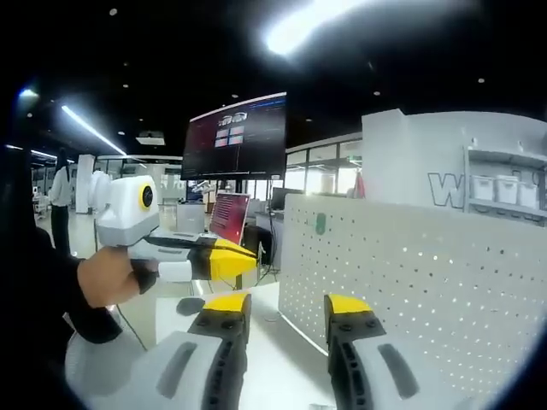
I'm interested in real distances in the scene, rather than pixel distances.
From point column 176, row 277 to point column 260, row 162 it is 56.1 cm.
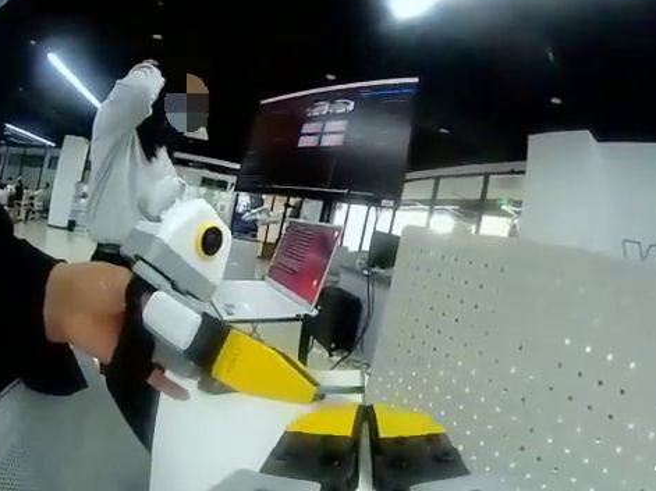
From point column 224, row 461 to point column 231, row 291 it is 58.6 cm.
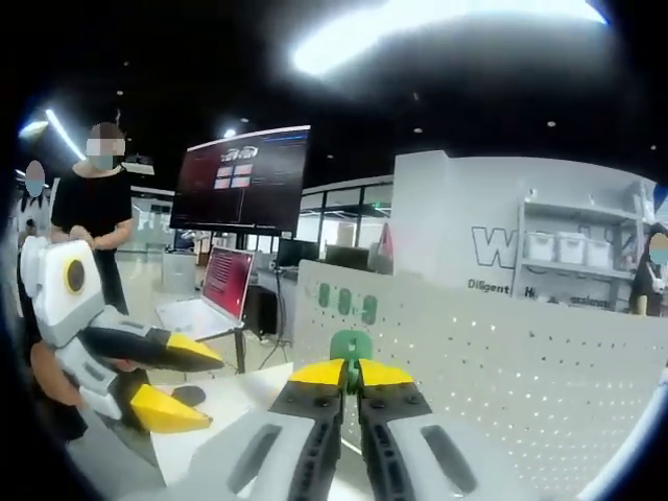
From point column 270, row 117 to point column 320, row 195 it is 259.6 cm.
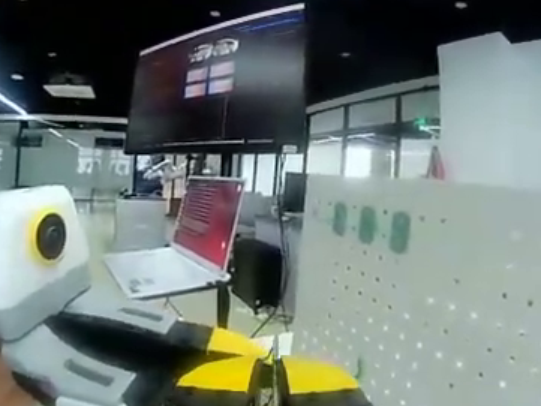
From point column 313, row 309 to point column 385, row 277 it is 15.4 cm.
